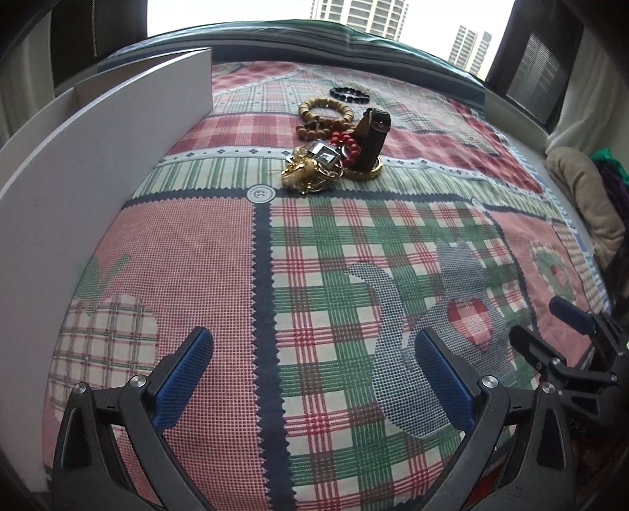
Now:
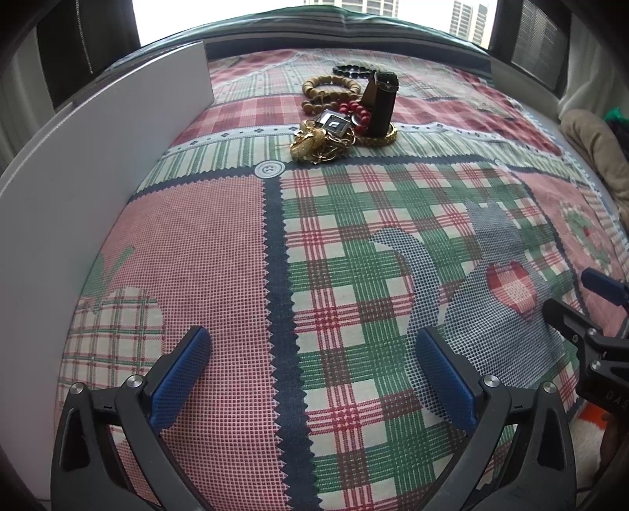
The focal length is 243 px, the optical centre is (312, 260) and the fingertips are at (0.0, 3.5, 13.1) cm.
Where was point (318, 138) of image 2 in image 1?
[308, 169]
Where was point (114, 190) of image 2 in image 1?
[111, 195]
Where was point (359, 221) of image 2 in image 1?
[337, 254]
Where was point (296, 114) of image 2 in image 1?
[289, 137]
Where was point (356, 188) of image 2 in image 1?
[338, 221]
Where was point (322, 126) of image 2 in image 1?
[313, 156]
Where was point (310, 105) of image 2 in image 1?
[304, 130]
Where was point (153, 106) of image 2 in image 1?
[155, 113]
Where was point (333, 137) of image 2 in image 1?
[322, 169]
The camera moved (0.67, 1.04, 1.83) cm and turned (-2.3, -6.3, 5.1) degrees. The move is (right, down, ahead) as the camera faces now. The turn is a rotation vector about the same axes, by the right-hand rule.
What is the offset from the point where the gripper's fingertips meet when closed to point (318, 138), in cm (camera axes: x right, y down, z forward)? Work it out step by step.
In image 1: (308, 169)
Lens distortion: too large to triangulate
Estimated depth ≈ 17.4 cm
Right of the camera ≈ 0.5 cm
Down from the camera ≈ -9.6 cm
Offset = (right, down, depth) − fingertips = (0.5, -9.6, 17.4) − (0.0, 3.5, 13.1) = (0.5, -13.1, 4.3) cm
Between the fingers? no
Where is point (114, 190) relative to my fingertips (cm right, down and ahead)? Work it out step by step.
In image 1: (111, 195)
Lens distortion: large, but it mostly cancels out here
Corrected for the turn = (111, 195) rotated by (2.3, 6.3, -5.1) degrees = (146, 206)
Shift in x = 146 − 114 = 32 px
Pixels from centre = 146 − 312 = -166 px
Depth = (focal length × move right − pixels from centre × move ahead) ÷ shift = (243 × 0.67 − (-166) × 1.83) ÷ 32 = (162.81 − (-303.78)) ÷ 32 = 466.59 ÷ 32 = 14.6 cm
Right of the camera ≈ -16.5 cm
Down from the camera ≈ -5.8 cm
Offset = (right, down, depth) − fingertips = (-16.5, -5.8, 14.6) − (0.0, 3.5, 13.1) = (-16.5, -9.3, 1.5) cm
Between the fingers? no
